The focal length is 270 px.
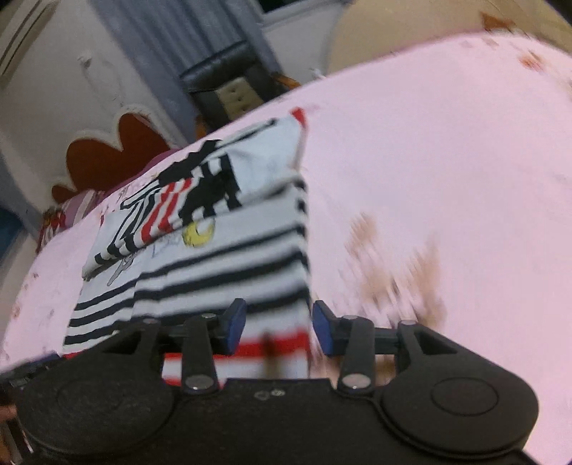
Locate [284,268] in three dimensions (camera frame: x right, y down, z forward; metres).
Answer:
(0.003, 0.023, 0.239)

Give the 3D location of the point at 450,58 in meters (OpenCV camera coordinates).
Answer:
(0.343, -0.372, 0.358)

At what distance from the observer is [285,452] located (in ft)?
0.13

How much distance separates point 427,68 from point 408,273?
1.424 feet

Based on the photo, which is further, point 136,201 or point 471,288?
point 136,201

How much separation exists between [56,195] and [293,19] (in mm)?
2446

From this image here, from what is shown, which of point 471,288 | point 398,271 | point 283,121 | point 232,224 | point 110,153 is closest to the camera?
point 471,288

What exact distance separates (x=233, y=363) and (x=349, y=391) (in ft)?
0.56

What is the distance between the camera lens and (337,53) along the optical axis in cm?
137.5

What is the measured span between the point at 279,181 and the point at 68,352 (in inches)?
17.92

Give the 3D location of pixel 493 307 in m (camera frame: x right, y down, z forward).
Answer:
(0.147, 0.045, 0.137)

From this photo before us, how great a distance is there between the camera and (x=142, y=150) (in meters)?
1.70

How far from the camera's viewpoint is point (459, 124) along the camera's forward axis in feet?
0.81

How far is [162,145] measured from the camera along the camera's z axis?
1.71m

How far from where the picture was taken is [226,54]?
1.21 m

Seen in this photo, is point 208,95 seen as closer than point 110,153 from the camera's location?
Yes

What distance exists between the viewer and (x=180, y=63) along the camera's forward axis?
1266 mm

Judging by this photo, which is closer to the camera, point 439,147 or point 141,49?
point 439,147

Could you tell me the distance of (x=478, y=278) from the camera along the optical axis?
15.5cm

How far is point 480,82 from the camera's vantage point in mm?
280

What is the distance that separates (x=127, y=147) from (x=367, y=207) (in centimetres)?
200.0

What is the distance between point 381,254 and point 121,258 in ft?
1.39

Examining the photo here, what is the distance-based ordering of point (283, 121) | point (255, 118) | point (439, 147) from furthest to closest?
point (255, 118)
point (283, 121)
point (439, 147)
